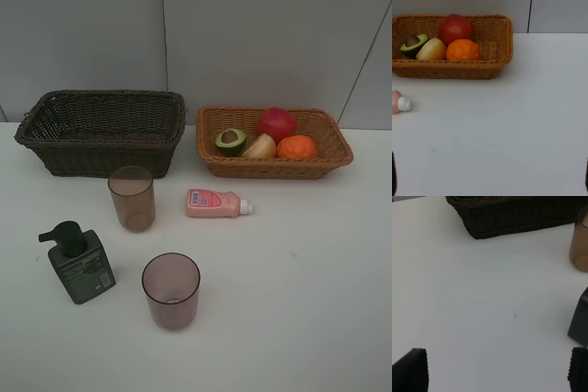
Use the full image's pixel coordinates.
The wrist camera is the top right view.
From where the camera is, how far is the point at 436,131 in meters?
0.458

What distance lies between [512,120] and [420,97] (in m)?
0.200

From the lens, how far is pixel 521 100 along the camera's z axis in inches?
19.85

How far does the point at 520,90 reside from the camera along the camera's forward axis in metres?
0.523

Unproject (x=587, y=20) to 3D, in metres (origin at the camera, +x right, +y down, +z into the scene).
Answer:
(0.246, -0.195, 0.634)

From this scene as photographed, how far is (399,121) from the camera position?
1.560 feet

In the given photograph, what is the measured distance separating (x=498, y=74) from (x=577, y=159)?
0.815 feet

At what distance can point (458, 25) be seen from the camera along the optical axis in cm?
53.9

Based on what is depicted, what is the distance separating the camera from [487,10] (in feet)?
2.050

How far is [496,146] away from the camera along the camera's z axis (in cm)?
43.1

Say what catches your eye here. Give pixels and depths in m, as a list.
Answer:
- fruit basket (441, 68): 0.489 m

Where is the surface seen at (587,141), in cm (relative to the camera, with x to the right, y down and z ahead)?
(16.9, 7.5, 43.3)

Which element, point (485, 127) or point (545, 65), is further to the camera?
point (545, 65)

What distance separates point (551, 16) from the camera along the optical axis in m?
0.629

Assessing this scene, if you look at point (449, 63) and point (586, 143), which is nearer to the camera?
point (586, 143)

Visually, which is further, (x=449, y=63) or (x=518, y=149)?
(x=449, y=63)

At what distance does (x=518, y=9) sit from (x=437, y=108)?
32.5cm

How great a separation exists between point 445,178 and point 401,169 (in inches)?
3.09
